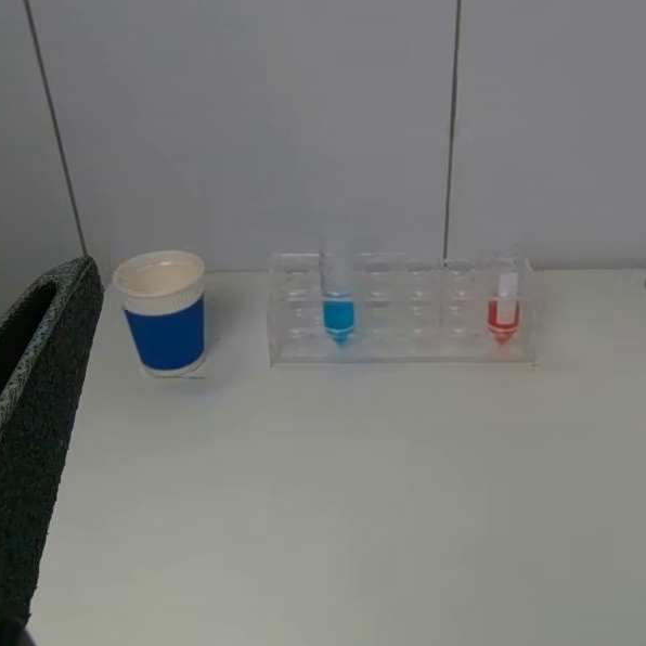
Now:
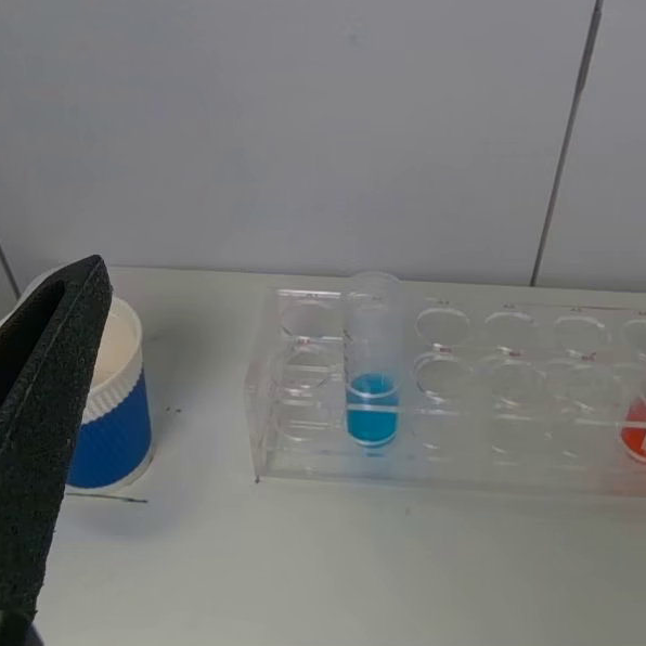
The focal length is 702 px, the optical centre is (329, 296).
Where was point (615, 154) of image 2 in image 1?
[481, 168]
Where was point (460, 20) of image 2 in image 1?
[378, 90]
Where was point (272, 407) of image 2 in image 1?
[278, 315]
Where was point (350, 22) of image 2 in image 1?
[315, 94]
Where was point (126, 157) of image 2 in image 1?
[176, 187]
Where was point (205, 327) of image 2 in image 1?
[228, 297]
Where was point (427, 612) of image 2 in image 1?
[377, 415]
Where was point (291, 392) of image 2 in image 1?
[289, 306]
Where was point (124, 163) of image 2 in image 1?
[174, 191]
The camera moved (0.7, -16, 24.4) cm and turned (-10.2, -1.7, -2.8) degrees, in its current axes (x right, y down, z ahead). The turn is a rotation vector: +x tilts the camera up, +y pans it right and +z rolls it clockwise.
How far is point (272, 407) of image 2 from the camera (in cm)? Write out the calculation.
In image 1: (278, 315)
Lens distortion: small
With the camera's turn undone = (278, 315) rotated by (10.2, 1.7, 2.8) degrees = (301, 187)
Disparity in y = 187 − 407 = -220 px
Pixels from centre = 187 − 296 = -109 px
Depth = (focal length × move down − pixels from centre × move ahead) ÷ disparity = (702 × (-16) − (-109) × 24.4) ÷ (-220) = (-11232 − (-2659.6)) ÷ (-220) = -8572.4 ÷ (-220) = 39.0 cm
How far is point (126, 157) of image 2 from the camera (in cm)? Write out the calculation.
In image 1: (176, 187)
Lens distortion: small
With the camera's turn undone = (176, 187) rotated by (10.2, 1.7, 2.8) degrees = (200, 48)
Disparity in y = 48 − 157 = -109 px
Pixels from centre = 48 − 296 = -248 px
Depth = (focal length × move down − pixels from centre × move ahead) ÷ disparity = (702 × (-16) − (-248) × 24.4) ÷ (-109) = (-11232 − (-6051.2)) ÷ (-109) = -5180.8 ÷ (-109) = 47.5 cm
